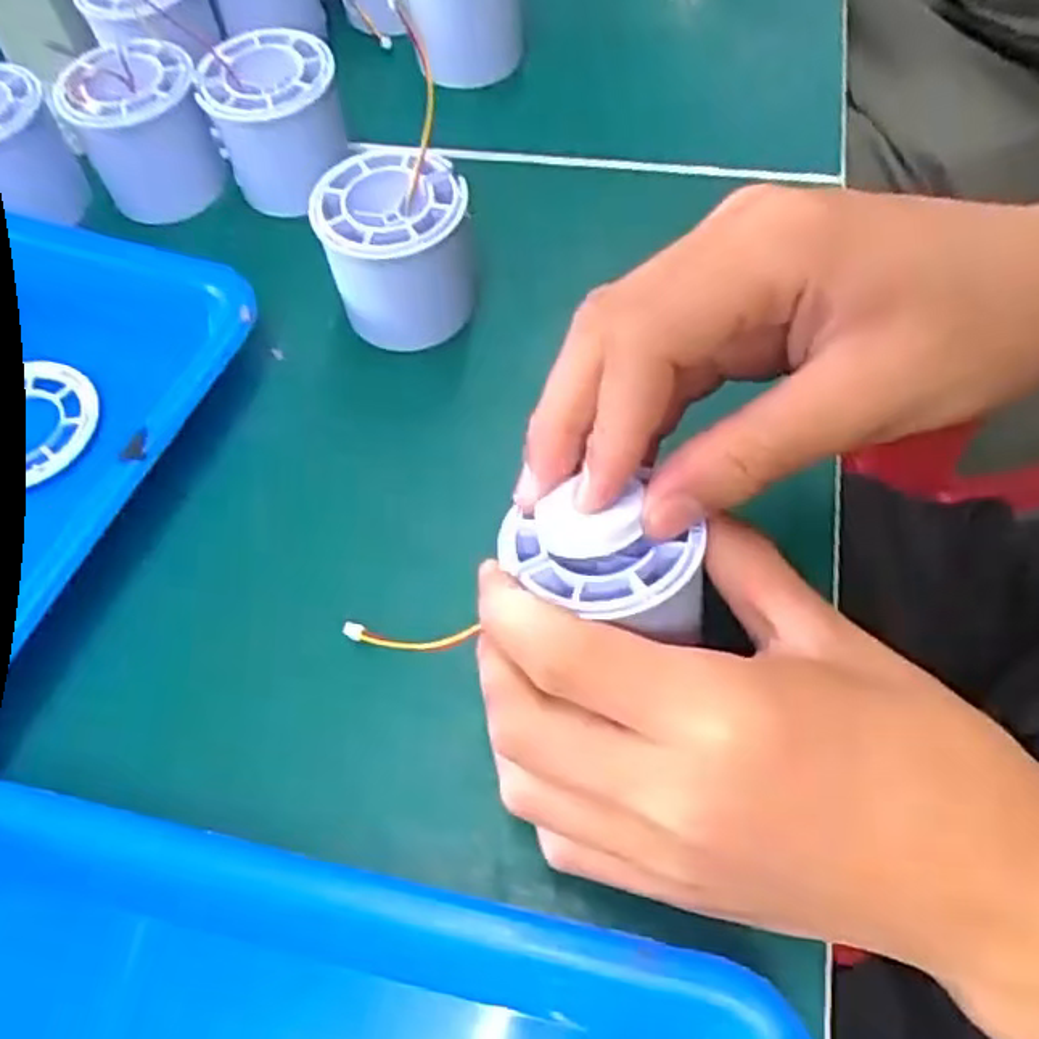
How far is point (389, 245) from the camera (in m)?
0.331
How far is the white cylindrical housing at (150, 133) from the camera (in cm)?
40.5
